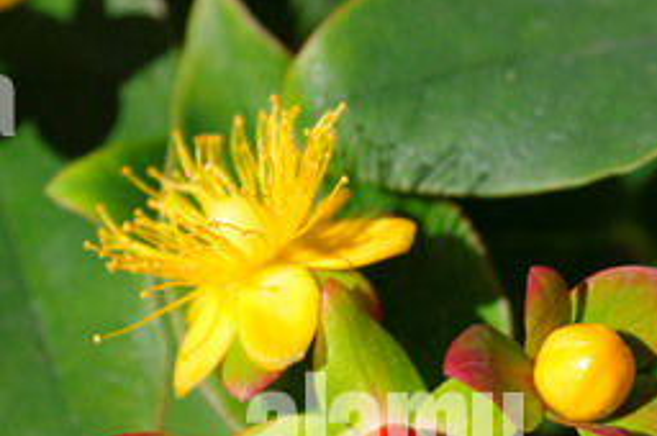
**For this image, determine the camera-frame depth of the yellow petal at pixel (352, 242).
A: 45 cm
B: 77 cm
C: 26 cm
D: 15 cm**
D

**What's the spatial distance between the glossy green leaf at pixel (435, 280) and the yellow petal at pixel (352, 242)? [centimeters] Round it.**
1 cm

